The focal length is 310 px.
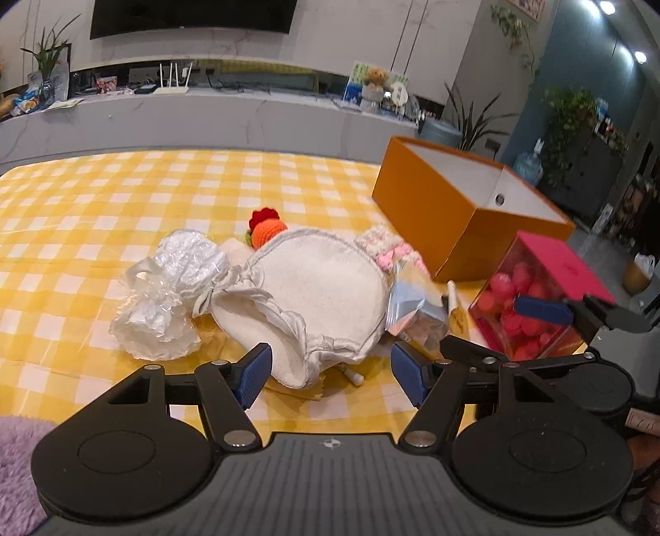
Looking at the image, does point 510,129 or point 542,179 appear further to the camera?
point 542,179

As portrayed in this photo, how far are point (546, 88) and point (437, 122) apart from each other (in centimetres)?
132.3

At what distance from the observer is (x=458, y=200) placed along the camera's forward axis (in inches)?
12.55

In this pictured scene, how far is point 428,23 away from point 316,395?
2140 millimetres

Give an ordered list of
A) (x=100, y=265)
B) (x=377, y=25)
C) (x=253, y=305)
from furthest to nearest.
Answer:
(x=377, y=25), (x=100, y=265), (x=253, y=305)

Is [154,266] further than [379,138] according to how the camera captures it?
No

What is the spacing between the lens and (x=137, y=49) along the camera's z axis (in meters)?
1.126

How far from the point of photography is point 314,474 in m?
0.052

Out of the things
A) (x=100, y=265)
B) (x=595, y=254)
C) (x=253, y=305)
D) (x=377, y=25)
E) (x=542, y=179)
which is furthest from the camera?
(x=542, y=179)

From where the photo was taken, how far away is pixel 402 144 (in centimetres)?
40.7

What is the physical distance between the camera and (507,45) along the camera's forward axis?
1.466 m

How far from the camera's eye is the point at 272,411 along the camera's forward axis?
0.673 feet

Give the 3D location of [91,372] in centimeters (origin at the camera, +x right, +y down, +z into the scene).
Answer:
(-18.9, 7.5, 17.7)

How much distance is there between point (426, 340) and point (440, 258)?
0.146 meters

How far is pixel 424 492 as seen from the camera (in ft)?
0.152

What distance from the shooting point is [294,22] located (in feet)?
4.203

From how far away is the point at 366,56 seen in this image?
1.509m

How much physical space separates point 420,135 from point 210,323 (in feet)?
5.687

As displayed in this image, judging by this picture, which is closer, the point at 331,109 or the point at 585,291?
the point at 585,291

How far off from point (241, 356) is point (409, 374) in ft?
0.527

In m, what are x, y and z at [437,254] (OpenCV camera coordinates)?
(0.129, -0.028, 0.359)

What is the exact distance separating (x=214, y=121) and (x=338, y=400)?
5.306 feet

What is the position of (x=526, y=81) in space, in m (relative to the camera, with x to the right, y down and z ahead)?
(1.530, -1.537, 1.679)
